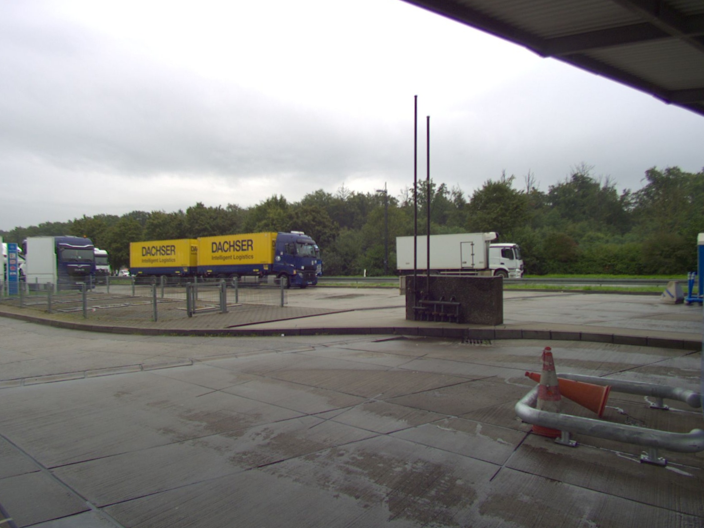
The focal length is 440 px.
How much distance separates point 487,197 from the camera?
45.2m

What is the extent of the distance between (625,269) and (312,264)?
27.2m

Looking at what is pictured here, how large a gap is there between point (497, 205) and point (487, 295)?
37.2 m

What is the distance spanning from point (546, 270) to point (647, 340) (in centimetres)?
3629

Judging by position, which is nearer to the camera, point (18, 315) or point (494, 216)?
point (18, 315)

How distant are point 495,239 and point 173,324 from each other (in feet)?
98.9

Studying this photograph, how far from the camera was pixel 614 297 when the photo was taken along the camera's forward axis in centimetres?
2043

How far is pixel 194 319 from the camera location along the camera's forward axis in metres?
11.4

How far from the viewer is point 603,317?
1310cm

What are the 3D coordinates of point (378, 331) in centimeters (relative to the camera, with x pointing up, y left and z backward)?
(-142, -56, -963)

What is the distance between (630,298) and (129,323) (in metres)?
19.8

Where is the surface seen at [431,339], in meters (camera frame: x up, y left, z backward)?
(-1.54, -1.65, -9.47)

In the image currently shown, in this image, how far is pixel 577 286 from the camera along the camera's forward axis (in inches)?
1043

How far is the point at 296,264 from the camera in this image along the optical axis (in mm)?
30330

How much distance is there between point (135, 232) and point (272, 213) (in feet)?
91.5

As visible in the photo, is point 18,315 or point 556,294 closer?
point 18,315

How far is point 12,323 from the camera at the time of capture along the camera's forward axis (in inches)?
488

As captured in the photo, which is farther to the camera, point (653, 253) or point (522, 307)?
point (653, 253)

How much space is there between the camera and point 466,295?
10088mm

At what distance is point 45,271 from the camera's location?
2171 cm

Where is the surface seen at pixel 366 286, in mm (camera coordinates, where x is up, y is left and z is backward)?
(-1547, -992, -31310)

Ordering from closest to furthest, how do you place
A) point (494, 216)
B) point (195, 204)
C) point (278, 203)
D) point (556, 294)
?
point (556, 294)
point (494, 216)
point (278, 203)
point (195, 204)

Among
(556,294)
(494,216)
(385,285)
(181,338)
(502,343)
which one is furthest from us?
(494,216)
